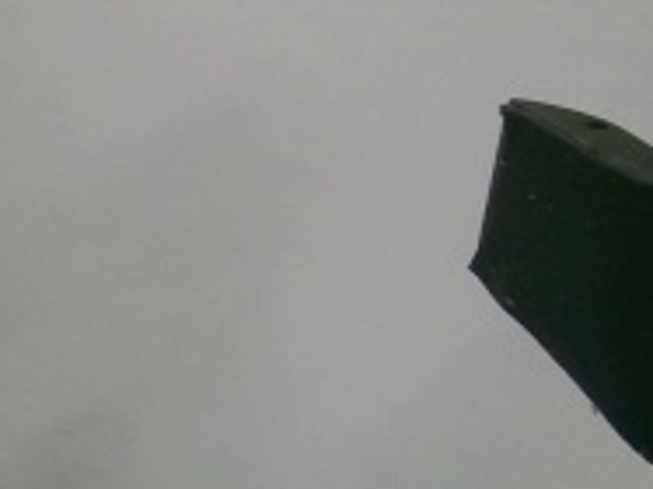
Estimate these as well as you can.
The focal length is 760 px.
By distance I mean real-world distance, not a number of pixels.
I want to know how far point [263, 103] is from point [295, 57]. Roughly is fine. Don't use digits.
nineteen millimetres

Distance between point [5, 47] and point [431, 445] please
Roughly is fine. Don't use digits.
one hundred fifty-one millimetres

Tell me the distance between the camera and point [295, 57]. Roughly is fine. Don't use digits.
two hundred twenty-one millimetres

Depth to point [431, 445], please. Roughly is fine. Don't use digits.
one hundred ninety-two millimetres

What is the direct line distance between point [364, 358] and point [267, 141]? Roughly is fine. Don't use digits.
sixty-three millimetres

